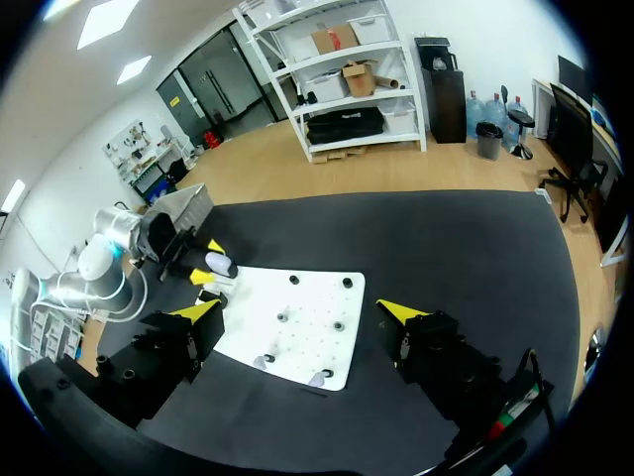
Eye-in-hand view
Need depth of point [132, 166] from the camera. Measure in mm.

about 2474 millimetres

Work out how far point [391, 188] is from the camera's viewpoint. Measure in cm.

about 142 centimetres

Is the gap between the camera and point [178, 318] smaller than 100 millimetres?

yes

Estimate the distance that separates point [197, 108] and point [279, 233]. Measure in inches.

about 167 inches

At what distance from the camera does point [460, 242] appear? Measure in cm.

about 24 centimetres

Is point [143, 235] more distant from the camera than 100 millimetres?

yes

